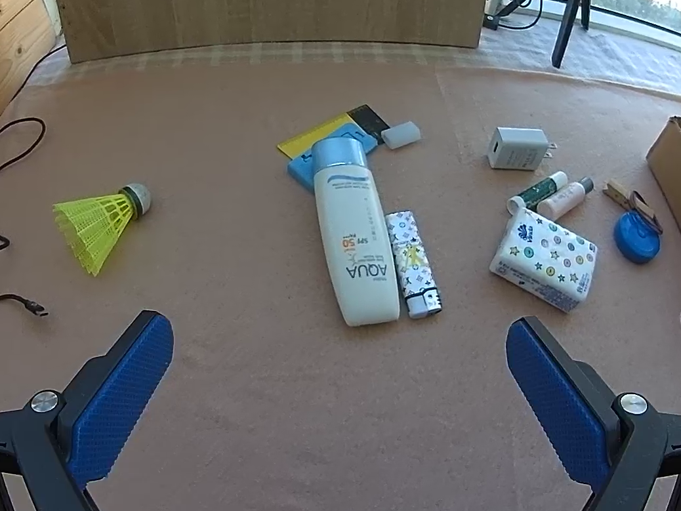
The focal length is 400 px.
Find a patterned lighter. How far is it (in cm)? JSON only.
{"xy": [412, 264], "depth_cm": 27.4}
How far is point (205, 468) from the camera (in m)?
0.19
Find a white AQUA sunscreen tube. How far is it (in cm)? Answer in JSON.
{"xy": [352, 234], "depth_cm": 26.7}
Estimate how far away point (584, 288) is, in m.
0.24
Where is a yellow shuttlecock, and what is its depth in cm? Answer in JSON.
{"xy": [98, 218], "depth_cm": 25.3}
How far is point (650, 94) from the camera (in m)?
0.45
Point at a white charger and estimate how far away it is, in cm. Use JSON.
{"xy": [517, 149], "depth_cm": 32.4}
